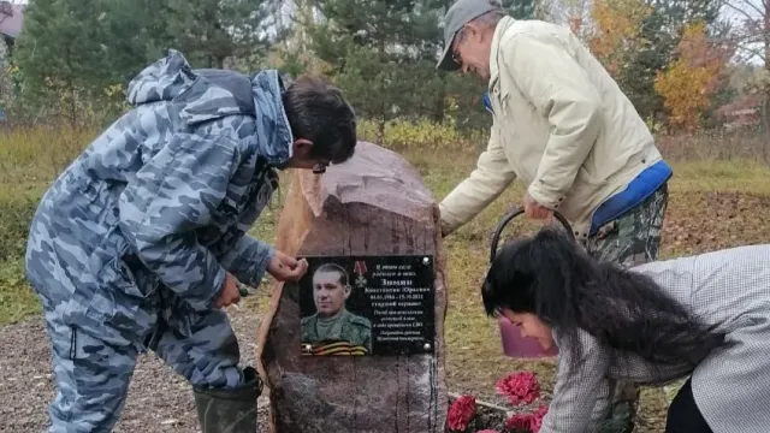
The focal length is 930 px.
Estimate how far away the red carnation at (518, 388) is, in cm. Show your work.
Edge pixels: (496, 388), (540, 388)
Real size ≈ 15.2 cm
Size in the image = 540 - 496 = 44 px
Distance from the camera = focal length × real size / size in the image = 930 × 15.2 / 44 = 321.3 cm
